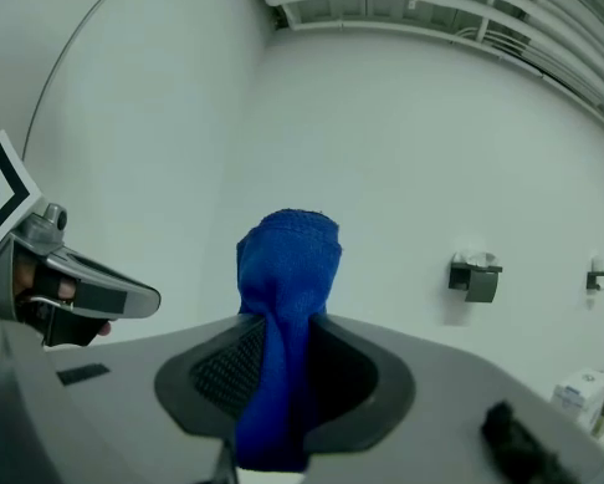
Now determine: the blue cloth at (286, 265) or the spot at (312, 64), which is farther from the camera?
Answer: the spot at (312, 64)
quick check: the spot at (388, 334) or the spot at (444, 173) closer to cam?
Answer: the spot at (388, 334)
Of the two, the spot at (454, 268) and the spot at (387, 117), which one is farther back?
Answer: the spot at (387, 117)
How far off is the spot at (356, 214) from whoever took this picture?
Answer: around 71.9 centimeters
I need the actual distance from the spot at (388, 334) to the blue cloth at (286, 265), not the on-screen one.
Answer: around 6.2 centimeters
